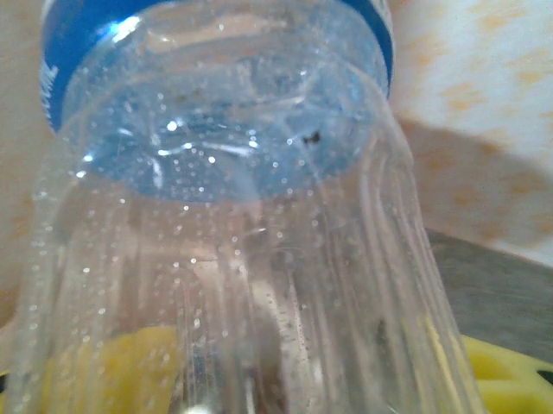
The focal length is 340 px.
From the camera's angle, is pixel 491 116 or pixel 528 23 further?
pixel 491 116

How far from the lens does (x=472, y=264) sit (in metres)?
0.650

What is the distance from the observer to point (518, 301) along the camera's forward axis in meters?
0.596

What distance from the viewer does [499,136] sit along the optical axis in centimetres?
53.9

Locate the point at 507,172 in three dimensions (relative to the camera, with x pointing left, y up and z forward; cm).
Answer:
(-40.0, 5.9, 57.2)

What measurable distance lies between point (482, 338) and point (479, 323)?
27 millimetres

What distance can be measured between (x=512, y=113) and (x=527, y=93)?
0.033 m

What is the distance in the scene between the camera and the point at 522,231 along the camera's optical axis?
62.7 centimetres

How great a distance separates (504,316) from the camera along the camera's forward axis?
57.8 centimetres

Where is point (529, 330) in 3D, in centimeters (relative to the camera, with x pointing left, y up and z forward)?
(-42.8, -20.5, 56.0)

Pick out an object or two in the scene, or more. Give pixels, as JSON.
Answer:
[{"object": "plastic bottle", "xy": [259, 225]}]

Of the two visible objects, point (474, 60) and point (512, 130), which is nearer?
point (474, 60)

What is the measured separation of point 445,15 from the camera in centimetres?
47.1

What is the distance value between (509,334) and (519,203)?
225 mm

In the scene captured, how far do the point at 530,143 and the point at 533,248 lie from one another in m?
0.232

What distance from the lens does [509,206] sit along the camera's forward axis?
608 mm

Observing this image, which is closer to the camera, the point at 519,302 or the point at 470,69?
the point at 470,69

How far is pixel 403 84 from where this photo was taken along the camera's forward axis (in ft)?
1.838
